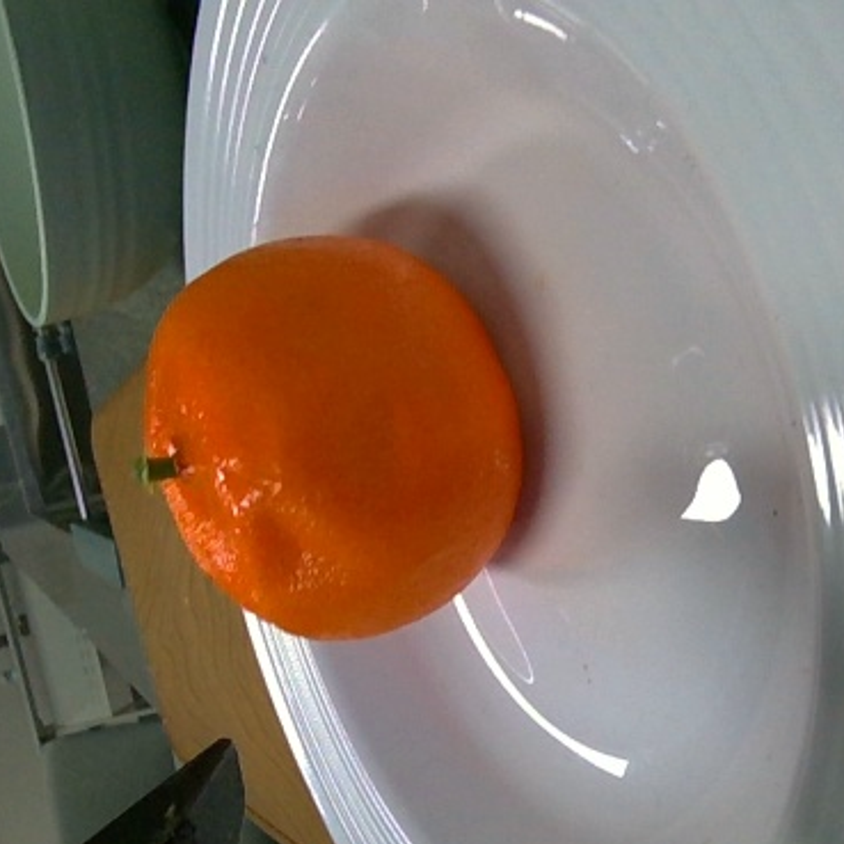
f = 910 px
Is it false that the plate seen at x=717, y=806 sits right of the photo's centre?
No.

A vertical line starts at the photo's centre and slides sideways. To cross the plate seen at x=717, y=806 before reaching a side edge, which way should it slide, right or left?
Right.

